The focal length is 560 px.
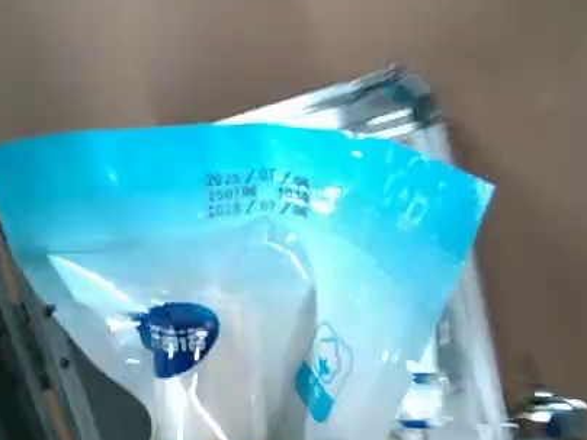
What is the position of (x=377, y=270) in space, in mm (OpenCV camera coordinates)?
(17, 11, 116)

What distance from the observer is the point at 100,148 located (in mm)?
116

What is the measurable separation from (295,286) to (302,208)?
0.055ft

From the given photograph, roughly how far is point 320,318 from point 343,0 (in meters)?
0.20

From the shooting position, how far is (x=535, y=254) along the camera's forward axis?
269 mm

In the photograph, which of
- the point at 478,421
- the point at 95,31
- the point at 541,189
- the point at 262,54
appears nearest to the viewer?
the point at 478,421

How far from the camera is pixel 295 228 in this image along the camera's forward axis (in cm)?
11.9

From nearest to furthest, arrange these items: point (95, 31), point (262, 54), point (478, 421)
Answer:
point (478, 421), point (262, 54), point (95, 31)

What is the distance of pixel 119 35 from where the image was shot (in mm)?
311

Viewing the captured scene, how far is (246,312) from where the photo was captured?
0.11m

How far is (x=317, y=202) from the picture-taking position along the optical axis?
4.70 inches

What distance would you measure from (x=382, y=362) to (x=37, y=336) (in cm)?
15.4

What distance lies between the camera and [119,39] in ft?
1.02

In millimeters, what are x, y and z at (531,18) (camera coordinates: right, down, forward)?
(105, -89, 256)

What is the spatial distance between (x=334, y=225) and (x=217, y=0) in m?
0.21

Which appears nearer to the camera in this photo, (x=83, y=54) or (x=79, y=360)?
(x=79, y=360)

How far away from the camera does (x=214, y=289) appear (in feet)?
0.36

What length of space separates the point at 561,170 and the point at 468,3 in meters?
0.09

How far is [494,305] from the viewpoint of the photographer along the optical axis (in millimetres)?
277

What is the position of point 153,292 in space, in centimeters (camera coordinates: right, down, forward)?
(-2.7, 1.4, 10.9)

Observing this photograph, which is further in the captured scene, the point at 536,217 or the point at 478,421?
the point at 536,217

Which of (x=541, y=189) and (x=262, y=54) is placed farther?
(x=262, y=54)
